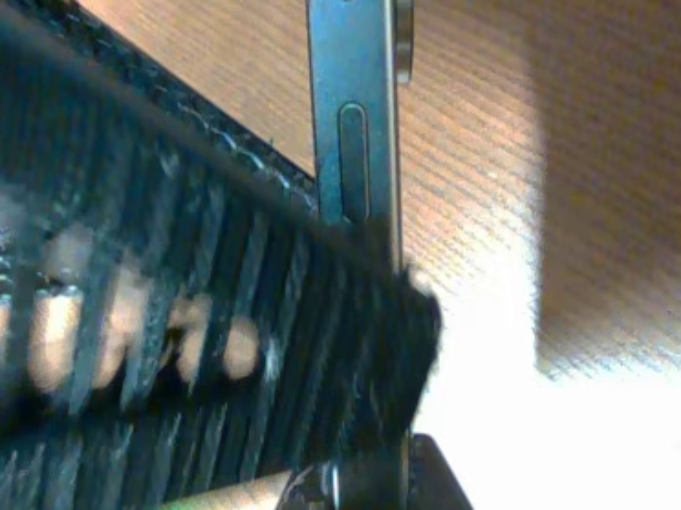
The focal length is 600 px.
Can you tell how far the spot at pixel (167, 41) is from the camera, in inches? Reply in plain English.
Measured from the camera, the spot at pixel (167, 41) is 10.8 inches away.
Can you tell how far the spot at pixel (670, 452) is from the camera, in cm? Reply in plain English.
The distance between the lens and the spot at pixel (670, 452) is 15.4 centimeters.
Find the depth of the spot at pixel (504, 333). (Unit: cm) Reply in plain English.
The spot at pixel (504, 333) lies at roughly 18.2 centimeters from the camera.
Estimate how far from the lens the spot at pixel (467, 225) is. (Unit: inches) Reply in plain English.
The camera sees the spot at pixel (467, 225) at a depth of 7.3 inches.
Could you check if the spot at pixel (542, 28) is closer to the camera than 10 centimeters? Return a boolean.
False
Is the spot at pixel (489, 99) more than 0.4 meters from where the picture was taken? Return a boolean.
False
